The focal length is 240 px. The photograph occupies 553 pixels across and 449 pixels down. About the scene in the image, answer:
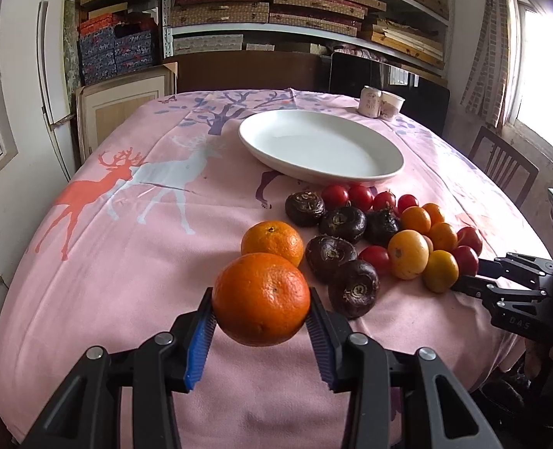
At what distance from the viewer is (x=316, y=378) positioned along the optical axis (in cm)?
11.8

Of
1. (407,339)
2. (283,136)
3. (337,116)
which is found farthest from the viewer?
(337,116)

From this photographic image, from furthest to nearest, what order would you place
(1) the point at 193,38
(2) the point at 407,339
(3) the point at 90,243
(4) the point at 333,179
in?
(1) the point at 193,38 > (4) the point at 333,179 > (3) the point at 90,243 > (2) the point at 407,339

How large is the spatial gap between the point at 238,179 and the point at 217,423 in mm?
255

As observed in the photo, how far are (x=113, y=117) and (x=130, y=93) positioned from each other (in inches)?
6.64

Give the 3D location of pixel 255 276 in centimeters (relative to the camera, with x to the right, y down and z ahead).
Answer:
(-0.9, 2.2, 9.9)

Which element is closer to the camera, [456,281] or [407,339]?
[407,339]

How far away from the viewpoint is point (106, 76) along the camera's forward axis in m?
0.975

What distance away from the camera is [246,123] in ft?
1.158

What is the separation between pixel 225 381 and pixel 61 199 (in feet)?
0.976

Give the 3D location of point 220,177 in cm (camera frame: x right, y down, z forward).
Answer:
(-6.9, -6.0, 28.9)

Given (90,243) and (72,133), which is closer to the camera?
(90,243)

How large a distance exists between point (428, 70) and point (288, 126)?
1.641 metres

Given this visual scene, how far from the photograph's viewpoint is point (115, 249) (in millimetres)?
177

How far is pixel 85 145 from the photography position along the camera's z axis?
102.8 cm

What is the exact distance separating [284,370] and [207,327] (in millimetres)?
65

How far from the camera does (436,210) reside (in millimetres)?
230

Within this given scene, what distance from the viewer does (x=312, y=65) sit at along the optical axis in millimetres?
1147

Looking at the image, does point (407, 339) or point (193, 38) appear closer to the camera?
point (407, 339)

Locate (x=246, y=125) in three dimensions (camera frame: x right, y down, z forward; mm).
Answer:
(-46, -156, 348)

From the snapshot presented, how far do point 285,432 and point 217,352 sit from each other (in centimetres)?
6.6

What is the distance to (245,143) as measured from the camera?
0.290 metres

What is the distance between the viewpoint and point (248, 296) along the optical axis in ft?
0.304
